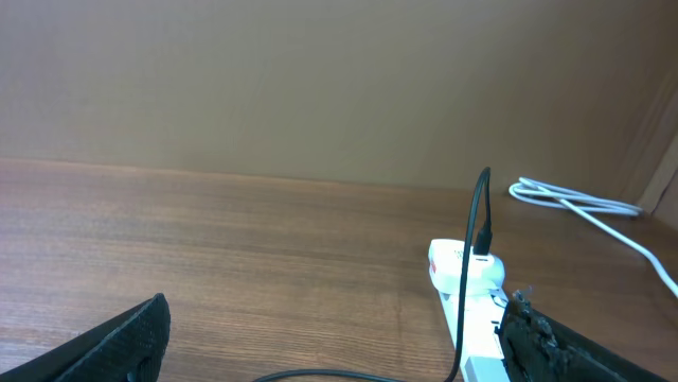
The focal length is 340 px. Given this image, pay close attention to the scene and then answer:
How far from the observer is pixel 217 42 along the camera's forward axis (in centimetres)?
55.1

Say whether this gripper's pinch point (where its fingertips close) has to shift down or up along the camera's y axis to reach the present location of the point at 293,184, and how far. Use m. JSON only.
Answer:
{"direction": "up", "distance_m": 0.046}

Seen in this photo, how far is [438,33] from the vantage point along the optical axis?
53.6cm

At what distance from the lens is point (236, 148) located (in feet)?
2.062

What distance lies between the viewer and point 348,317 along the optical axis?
0.343 m

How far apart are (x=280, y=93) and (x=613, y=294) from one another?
54.2 centimetres

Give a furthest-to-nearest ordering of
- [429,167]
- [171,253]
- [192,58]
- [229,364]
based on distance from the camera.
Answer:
[429,167] → [192,58] → [171,253] → [229,364]

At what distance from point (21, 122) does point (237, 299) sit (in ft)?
1.935

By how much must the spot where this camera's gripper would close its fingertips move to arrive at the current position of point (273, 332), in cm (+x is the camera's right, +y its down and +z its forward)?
(-5.7, 9.8, 22.4)

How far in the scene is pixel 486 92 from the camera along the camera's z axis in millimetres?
574

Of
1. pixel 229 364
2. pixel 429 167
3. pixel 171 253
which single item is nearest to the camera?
pixel 229 364

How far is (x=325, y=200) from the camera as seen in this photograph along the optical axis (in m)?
0.575

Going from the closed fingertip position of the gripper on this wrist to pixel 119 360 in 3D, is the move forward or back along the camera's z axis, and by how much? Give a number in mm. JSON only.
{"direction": "back", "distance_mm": 21}

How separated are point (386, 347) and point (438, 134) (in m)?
0.405

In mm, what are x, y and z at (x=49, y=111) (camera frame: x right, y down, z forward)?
(-513, -140, 609)

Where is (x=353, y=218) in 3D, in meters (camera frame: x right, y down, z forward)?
(0.027, 0.042, 0.525)

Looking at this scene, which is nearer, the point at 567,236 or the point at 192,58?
the point at 567,236

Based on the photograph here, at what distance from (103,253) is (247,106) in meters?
0.315

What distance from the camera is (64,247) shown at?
0.413 m

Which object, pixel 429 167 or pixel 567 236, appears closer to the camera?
pixel 567 236

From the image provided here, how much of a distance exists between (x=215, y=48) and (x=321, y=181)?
0.285 meters

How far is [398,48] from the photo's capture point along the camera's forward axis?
0.547 metres

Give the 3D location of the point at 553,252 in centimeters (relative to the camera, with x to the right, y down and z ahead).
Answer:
(30.3, 8.6, 47.4)

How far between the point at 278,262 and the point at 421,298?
0.171m

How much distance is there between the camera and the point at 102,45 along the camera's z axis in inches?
21.95

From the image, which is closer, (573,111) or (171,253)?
(171,253)

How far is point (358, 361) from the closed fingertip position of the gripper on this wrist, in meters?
0.233
